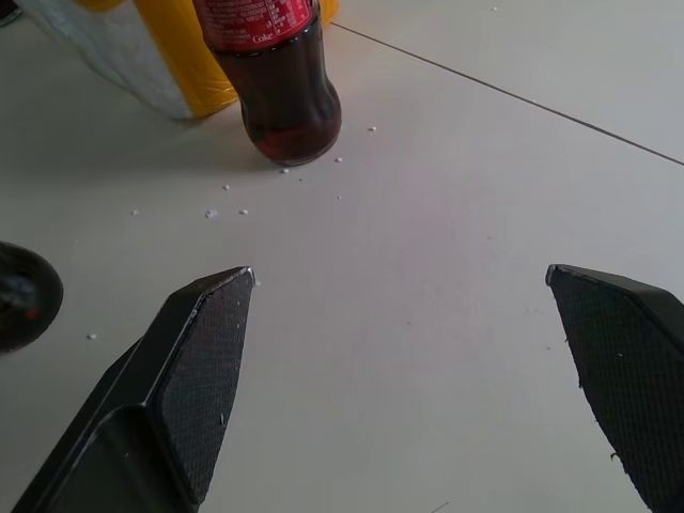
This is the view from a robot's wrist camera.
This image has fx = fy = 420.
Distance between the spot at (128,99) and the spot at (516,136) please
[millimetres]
About 261mm
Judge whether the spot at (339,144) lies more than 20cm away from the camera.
Yes
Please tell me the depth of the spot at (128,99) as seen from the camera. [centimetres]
About 29.9cm
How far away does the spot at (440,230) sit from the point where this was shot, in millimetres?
About 206mm
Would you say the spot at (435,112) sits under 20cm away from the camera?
No
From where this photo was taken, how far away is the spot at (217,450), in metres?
About 0.075m
